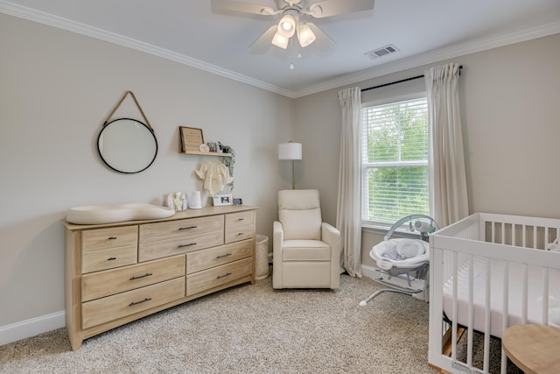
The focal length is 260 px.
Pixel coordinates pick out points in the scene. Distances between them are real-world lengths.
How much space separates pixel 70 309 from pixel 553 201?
12.7ft

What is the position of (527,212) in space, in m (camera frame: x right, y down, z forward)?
(2.16, 0.22, 2.31)

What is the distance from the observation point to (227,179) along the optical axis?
10.5ft

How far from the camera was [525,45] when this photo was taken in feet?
7.58

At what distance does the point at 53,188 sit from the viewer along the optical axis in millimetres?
2143

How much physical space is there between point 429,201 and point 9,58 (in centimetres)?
387

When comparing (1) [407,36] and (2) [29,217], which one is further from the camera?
(1) [407,36]

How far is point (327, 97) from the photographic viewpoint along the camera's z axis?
12.1 feet

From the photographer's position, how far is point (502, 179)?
243 cm

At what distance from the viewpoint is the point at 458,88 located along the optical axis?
2.62 m

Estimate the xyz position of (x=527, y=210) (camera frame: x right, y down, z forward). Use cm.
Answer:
(216, 21, 231)

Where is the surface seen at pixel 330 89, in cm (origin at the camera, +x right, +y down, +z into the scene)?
(70, -134, 366)

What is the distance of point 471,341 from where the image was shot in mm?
1529

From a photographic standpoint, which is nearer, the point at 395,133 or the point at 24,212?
the point at 24,212

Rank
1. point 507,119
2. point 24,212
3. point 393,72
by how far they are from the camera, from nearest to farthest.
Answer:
point 24,212, point 507,119, point 393,72

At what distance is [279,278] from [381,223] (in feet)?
4.64

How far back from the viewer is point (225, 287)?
9.10ft

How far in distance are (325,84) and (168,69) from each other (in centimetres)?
200

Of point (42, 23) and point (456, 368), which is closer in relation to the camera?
point (456, 368)

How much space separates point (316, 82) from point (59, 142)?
115 inches

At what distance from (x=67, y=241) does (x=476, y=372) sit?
286 centimetres

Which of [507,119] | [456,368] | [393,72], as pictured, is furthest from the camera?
[393,72]

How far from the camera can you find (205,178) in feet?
10.00
